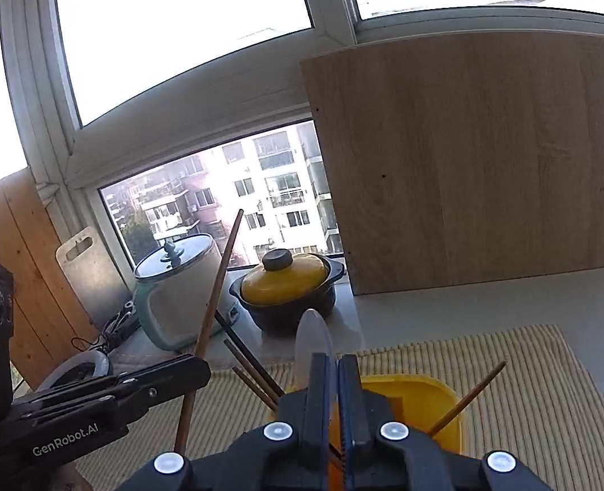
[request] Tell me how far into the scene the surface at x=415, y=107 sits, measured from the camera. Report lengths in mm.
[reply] 478
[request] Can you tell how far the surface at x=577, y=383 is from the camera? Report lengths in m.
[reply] 0.294
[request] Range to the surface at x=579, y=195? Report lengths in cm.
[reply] 44.5
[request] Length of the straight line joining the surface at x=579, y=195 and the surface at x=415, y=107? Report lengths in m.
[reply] 0.318
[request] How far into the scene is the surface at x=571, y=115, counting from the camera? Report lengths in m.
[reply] 0.404
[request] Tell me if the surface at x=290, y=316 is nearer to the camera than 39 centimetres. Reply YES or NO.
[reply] NO.
